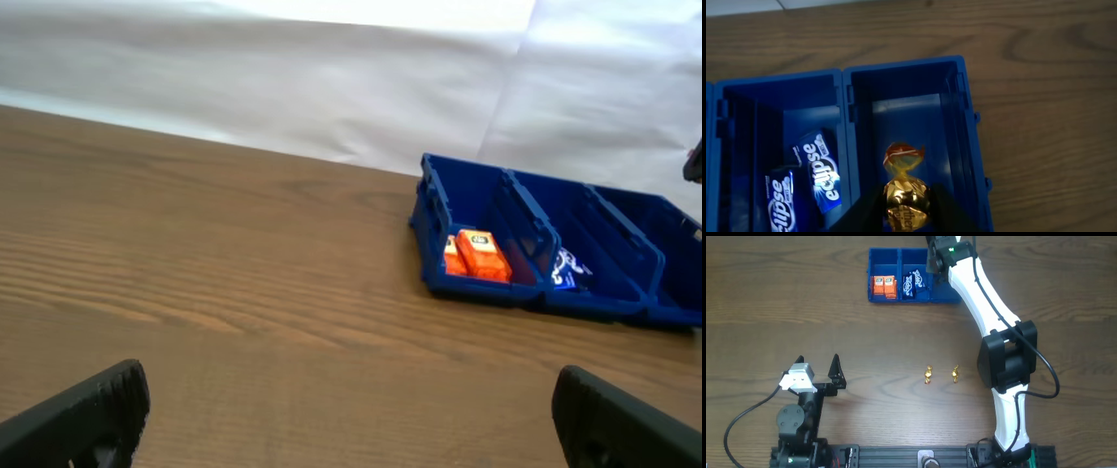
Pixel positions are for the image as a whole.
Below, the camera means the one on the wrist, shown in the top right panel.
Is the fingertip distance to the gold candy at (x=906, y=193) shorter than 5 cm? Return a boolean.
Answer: true
